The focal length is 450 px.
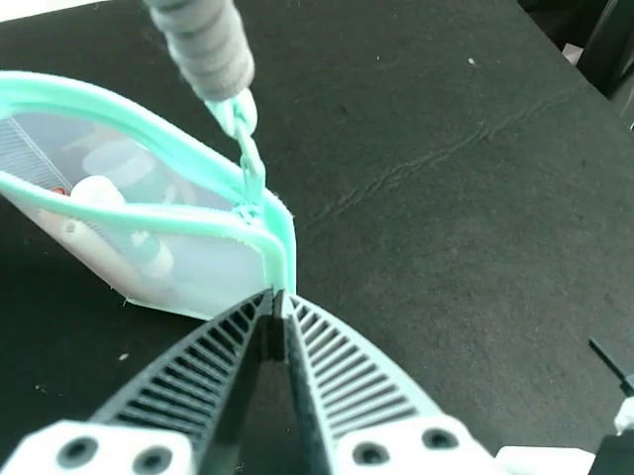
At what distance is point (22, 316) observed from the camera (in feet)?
1.009

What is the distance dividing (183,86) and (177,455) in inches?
14.74

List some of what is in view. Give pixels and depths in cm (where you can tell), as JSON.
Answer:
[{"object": "grey ribbed sleeve", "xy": [203, 45]}, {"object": "black worktop", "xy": [446, 198], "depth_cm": 42.3}, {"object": "pouch", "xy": [150, 252]}]

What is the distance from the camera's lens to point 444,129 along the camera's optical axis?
452 millimetres

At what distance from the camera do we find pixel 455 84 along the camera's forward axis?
1.564ft

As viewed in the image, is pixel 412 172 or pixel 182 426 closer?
pixel 182 426

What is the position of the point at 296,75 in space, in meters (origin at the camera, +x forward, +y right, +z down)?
(0.431, -0.009, -0.148)

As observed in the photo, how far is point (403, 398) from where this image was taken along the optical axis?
9.0 centimetres

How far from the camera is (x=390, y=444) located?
74 mm

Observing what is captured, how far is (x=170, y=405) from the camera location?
88 millimetres

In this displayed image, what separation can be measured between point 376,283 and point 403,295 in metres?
0.025

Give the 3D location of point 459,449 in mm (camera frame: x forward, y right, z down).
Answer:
(73, 25, 35)

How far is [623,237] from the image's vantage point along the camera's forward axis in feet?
1.502

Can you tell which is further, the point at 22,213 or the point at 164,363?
the point at 22,213

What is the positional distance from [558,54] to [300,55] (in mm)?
319

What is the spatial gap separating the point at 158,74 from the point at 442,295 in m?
0.311

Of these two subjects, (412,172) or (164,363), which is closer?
(164,363)

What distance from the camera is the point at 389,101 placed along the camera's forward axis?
448 mm
